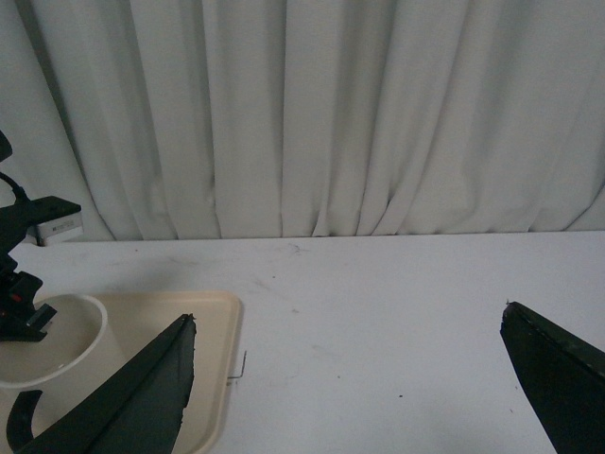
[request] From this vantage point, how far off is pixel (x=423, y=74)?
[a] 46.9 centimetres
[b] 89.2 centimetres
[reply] a
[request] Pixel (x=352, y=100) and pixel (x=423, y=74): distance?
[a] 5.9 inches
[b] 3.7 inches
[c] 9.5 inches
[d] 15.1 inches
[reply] b
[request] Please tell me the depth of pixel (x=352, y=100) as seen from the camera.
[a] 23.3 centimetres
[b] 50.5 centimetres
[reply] b
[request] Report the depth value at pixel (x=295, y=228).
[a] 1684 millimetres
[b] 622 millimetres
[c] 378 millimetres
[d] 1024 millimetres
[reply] b
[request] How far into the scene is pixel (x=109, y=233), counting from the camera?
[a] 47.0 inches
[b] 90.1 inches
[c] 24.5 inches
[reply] c
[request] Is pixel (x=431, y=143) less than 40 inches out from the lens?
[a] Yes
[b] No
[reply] a
